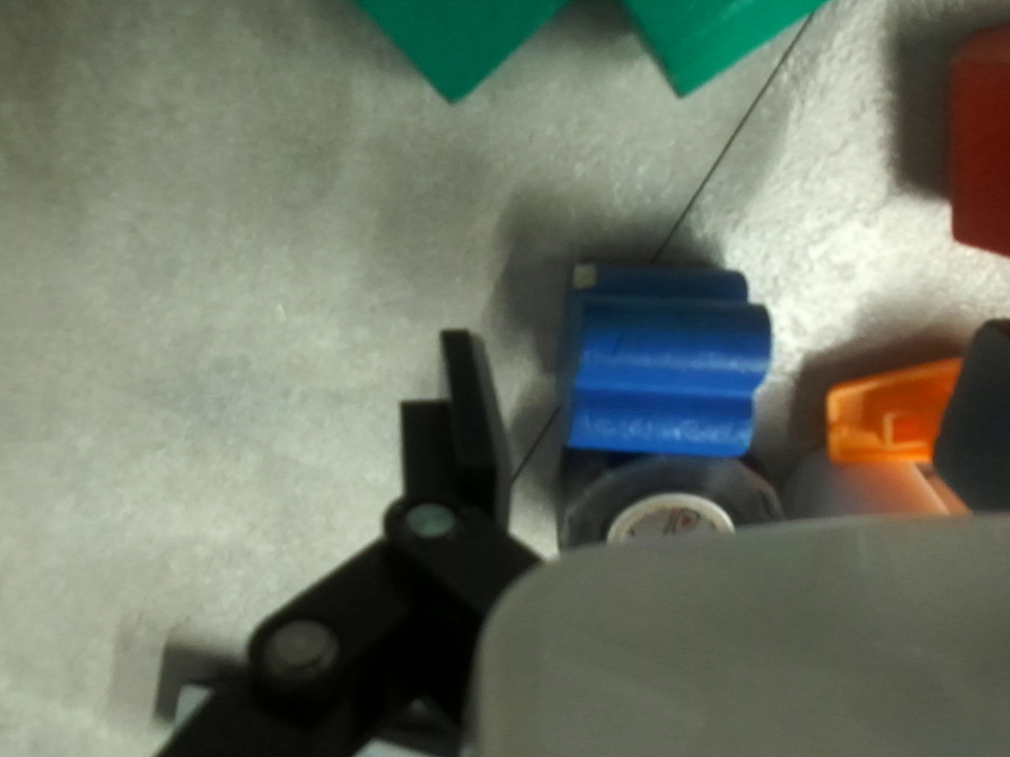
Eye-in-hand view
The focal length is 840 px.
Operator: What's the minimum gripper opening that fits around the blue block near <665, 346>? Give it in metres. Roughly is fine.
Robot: My estimate is 0.04 m.
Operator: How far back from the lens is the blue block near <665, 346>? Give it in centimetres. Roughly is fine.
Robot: 18 cm.
